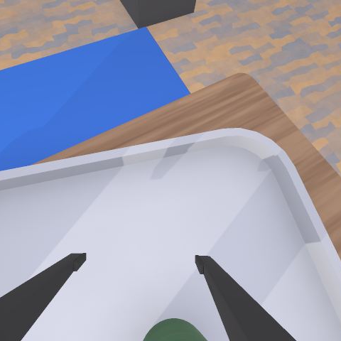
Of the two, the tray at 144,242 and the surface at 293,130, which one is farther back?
the surface at 293,130
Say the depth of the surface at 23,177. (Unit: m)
approx. 0.171 metres
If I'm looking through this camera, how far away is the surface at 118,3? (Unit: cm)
approx. 143.2 centimetres
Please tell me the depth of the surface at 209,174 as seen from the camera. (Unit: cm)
approx. 20.6 centimetres
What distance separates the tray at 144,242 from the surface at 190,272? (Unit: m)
approx. 0.040 metres
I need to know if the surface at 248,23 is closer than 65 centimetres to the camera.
no
